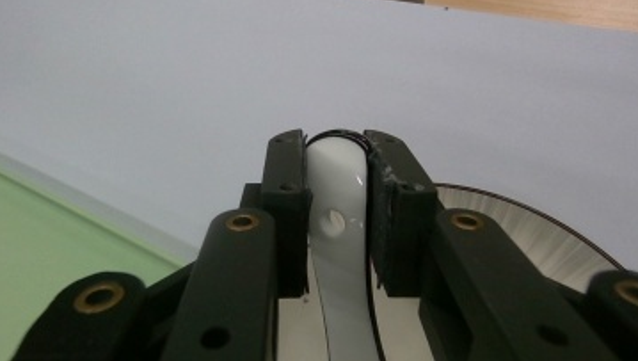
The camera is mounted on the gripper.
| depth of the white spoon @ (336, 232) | 101 millimetres. |
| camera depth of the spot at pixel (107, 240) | 233 millimetres. |
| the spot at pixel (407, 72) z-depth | 240 millimetres. |
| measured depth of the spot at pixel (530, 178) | 194 millimetres. |
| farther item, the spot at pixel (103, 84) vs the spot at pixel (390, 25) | The spot at pixel (103, 84). |
